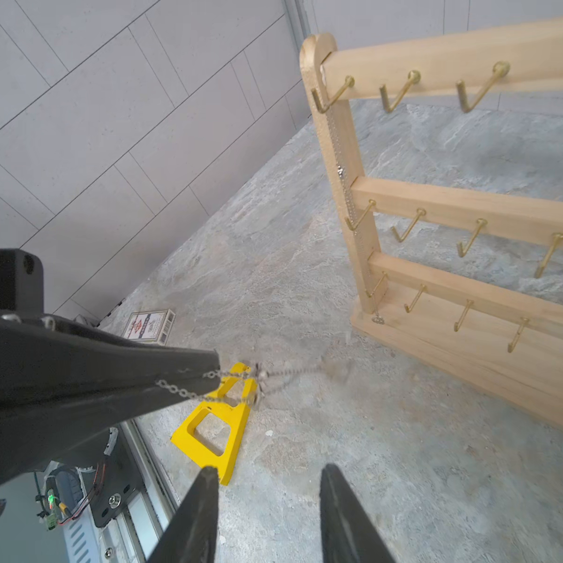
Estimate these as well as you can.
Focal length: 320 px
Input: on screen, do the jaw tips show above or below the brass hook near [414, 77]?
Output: In the picture, the jaw tips are below the brass hook near [414, 77].
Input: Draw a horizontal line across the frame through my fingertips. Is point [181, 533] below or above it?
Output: In the frame, point [181, 533] is below the fingertips.
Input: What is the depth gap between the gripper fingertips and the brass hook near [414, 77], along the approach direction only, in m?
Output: Around 0.139 meters forward.
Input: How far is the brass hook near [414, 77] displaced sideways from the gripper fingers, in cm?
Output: About 7.7 centimeters right, I think.
